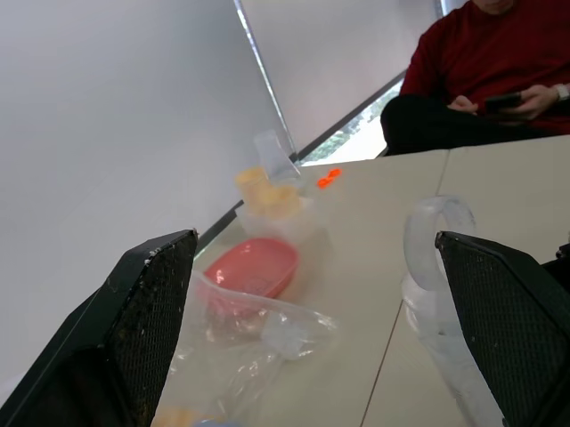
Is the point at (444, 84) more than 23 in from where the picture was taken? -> yes
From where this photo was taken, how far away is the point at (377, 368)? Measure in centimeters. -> It's roughly 32.7 cm from the lens.
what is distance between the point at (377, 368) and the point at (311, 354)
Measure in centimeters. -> It comes to 7.1 cm.
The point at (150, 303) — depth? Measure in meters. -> Somewhere near 0.070 m.
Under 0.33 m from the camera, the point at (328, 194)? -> no
